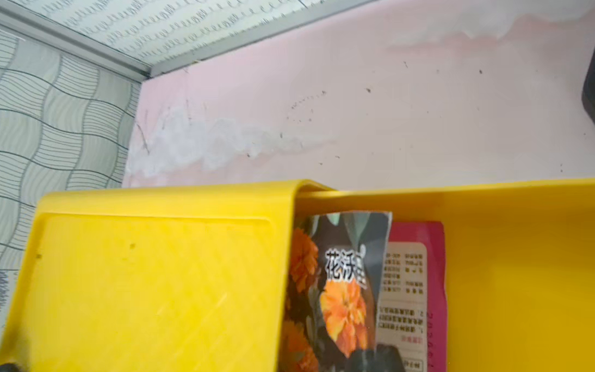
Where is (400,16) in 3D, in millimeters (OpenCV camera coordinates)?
(115, -175, 380)

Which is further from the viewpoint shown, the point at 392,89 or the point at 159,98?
the point at 159,98

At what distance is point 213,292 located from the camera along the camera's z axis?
0.482 ft

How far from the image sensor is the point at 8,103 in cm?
62.1

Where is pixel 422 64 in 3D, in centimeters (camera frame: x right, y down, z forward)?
(12.9, -11.6, 35.1)

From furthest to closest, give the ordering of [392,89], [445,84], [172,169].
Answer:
[172,169] → [392,89] → [445,84]

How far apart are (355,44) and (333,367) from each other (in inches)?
14.64

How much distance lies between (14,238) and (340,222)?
65.1 centimetres

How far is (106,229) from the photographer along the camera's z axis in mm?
207

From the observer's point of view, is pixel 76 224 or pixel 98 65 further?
pixel 98 65

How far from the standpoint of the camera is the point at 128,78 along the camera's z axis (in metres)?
0.740

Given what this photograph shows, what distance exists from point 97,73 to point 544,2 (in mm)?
701

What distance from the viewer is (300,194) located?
0.131 meters

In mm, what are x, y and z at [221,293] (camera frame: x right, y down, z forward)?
(-25, 36, 144)

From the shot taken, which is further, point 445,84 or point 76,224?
point 445,84

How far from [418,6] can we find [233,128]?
286 mm

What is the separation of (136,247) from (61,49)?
60.8cm

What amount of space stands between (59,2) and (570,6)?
2.158ft

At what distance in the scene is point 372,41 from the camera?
397mm

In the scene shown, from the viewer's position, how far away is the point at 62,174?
2.190 ft

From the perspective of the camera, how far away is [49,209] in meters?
0.246

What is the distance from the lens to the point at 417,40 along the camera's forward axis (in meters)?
0.360

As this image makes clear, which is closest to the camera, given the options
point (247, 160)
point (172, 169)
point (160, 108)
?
point (247, 160)
